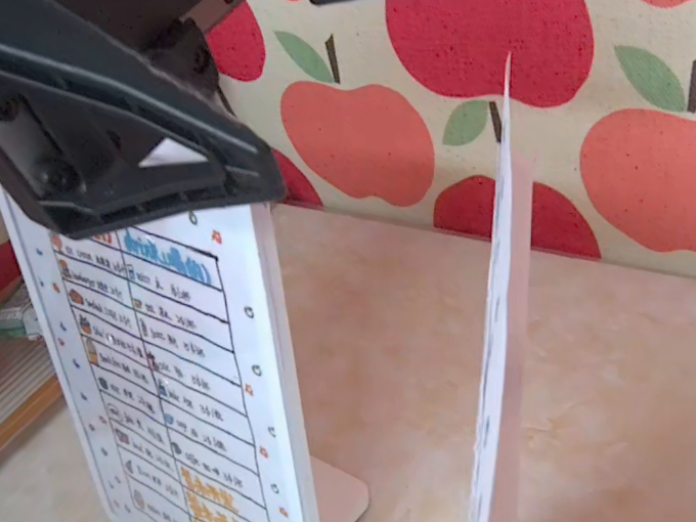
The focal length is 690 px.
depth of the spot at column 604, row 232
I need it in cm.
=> 60.9
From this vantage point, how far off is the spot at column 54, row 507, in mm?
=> 593
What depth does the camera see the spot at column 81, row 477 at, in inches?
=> 24.0
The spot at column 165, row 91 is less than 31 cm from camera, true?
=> yes
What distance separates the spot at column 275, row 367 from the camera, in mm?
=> 331
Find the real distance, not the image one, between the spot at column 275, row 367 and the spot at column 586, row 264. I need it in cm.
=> 37.0
